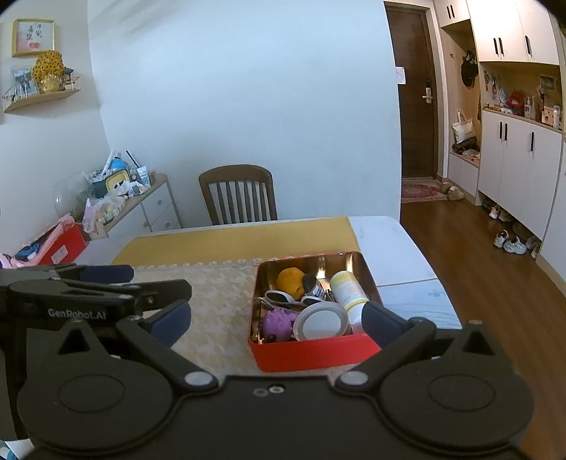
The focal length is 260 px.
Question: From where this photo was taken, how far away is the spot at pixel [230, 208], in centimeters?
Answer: 140.2 centimeters

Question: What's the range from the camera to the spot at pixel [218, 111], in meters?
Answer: 1.169 meters

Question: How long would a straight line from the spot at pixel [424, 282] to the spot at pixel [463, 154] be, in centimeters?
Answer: 264.1 centimeters

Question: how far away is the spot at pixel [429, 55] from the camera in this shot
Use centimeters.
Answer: 198.3 centimeters

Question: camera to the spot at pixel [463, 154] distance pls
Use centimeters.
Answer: 217.2 centimeters

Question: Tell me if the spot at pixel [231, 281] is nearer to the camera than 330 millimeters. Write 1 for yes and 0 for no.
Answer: 0

